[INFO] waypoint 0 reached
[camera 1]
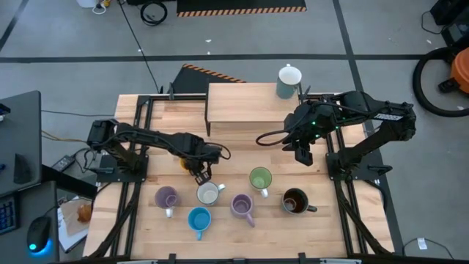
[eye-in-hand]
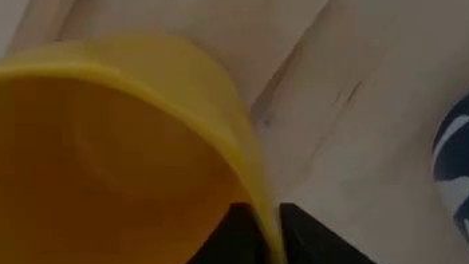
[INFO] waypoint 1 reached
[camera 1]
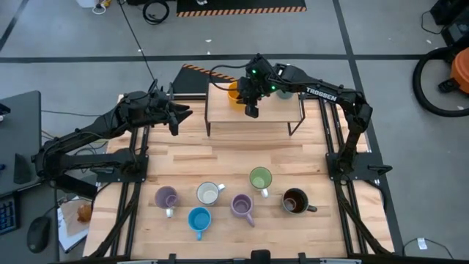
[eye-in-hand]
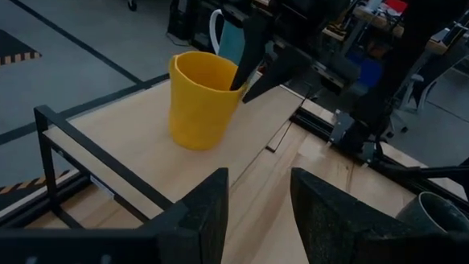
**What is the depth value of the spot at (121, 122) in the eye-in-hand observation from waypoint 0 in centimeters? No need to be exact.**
17

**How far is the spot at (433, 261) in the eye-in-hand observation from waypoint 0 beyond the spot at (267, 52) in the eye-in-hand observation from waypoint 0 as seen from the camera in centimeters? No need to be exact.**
4

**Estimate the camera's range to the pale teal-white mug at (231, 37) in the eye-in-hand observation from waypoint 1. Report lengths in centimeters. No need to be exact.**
46

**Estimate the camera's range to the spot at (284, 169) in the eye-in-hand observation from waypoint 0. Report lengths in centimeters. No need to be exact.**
19

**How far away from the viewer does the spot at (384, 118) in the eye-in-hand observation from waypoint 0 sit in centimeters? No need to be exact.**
18

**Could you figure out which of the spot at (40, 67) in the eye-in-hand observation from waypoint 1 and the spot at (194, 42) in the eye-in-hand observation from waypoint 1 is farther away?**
spot at (194, 42) in the eye-in-hand observation from waypoint 1

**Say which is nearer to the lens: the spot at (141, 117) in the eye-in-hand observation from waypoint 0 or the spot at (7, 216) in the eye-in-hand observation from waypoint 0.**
spot at (7, 216) in the eye-in-hand observation from waypoint 0

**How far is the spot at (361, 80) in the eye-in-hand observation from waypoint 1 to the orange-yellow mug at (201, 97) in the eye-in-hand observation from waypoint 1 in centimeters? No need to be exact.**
287

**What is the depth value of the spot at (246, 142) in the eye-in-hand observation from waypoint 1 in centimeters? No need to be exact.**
38

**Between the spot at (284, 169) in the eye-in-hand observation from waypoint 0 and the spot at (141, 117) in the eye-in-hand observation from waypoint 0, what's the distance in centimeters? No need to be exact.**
6

